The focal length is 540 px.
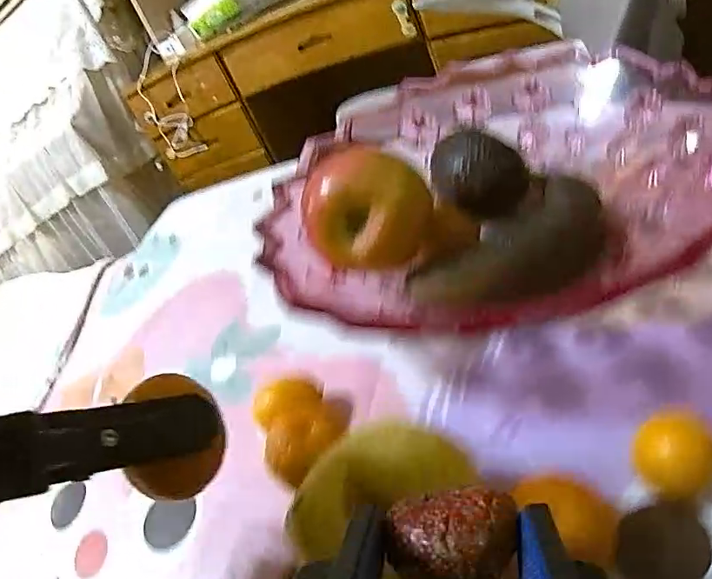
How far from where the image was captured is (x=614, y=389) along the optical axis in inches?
8.16

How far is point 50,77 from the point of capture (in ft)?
4.499

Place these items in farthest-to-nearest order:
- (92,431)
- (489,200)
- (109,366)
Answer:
(109,366) → (489,200) → (92,431)

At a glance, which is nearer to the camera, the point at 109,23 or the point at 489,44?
the point at 489,44

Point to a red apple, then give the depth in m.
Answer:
(364,208), 0.249 m

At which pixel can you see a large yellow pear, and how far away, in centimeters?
(361,477), 16.7 centimeters

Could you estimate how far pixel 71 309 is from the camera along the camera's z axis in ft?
2.698

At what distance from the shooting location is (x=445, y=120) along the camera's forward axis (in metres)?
0.366

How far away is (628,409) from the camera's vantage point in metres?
0.197

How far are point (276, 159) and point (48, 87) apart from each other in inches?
31.99

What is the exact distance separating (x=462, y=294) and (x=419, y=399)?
54mm

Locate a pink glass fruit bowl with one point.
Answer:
[673, 165]

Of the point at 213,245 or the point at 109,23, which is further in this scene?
the point at 109,23

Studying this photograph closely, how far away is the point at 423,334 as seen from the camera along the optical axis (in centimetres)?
18.4

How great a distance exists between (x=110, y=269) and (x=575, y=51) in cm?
84.6

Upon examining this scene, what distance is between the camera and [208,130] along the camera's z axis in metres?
1.380

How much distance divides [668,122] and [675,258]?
0.531 feet

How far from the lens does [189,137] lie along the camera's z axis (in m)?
1.399

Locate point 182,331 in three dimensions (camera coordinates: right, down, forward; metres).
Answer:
(-0.131, 0.028, 0.387)

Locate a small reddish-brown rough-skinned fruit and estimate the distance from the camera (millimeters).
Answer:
[450,540], 102 millimeters

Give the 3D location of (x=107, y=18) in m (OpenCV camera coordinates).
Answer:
(-0.778, -0.840, 1.345)
